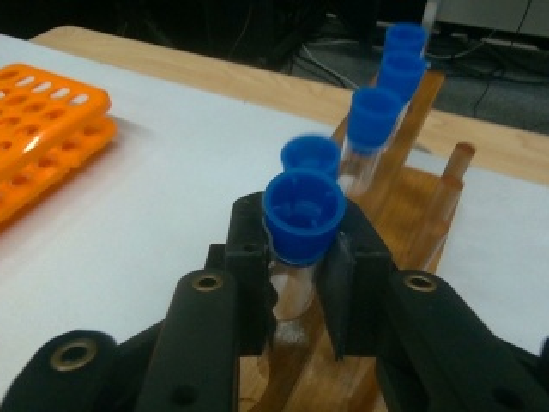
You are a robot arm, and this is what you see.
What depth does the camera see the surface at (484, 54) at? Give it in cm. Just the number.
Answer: 175
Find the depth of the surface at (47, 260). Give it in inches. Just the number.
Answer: 9
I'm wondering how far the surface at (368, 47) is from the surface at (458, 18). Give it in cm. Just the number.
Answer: 33
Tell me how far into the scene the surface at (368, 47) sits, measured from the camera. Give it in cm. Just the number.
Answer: 153
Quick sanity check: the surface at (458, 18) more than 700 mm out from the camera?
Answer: Yes.
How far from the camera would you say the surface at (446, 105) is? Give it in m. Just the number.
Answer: 1.48
